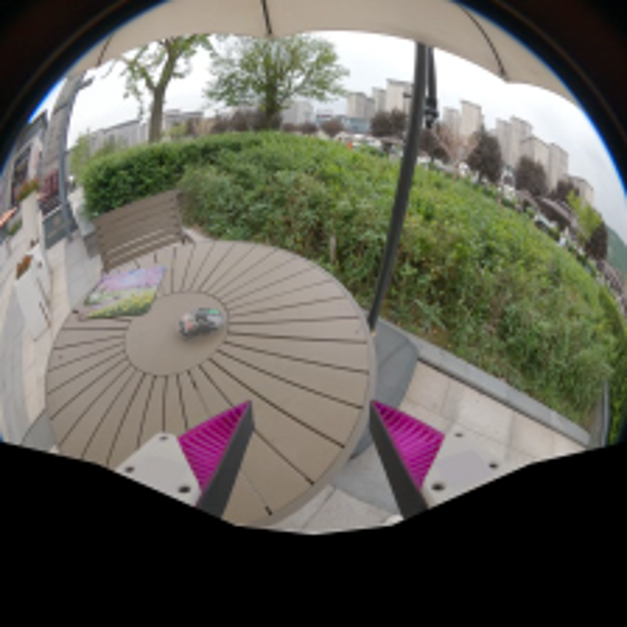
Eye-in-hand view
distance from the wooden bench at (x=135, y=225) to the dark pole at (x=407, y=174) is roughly 1.267 metres
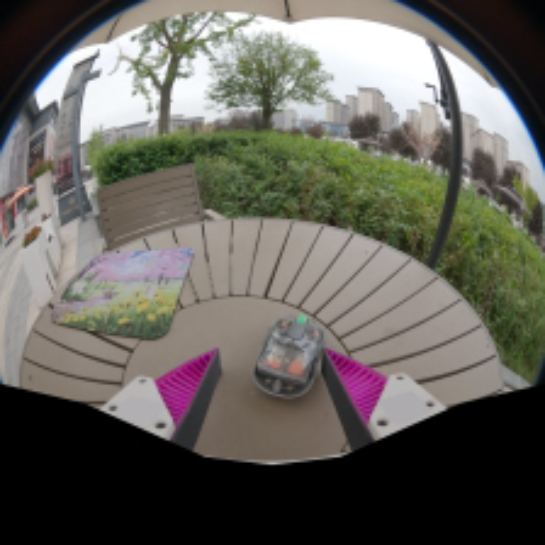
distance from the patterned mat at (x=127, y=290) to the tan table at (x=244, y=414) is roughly 0.262 metres
